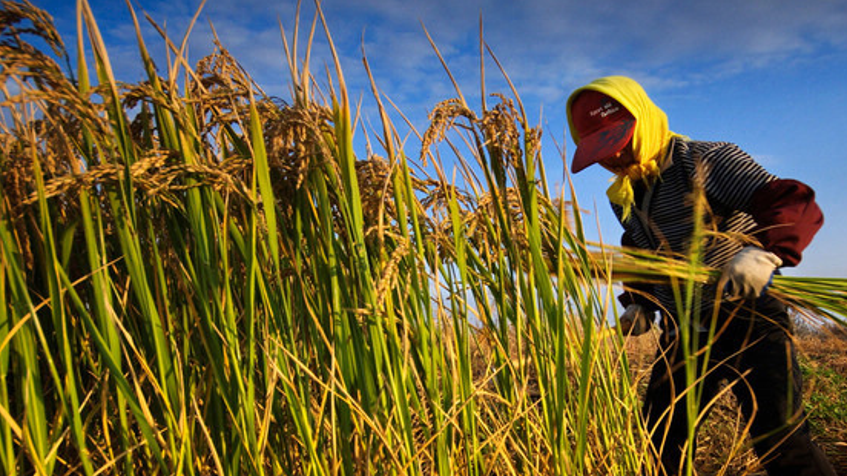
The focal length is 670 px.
(1) Am I right that the yellow headscarf is wider than 0.4 m?
Solution: No
(2) What's the distance from my viewpoint to the dark pants?
Solution: 1.38 m
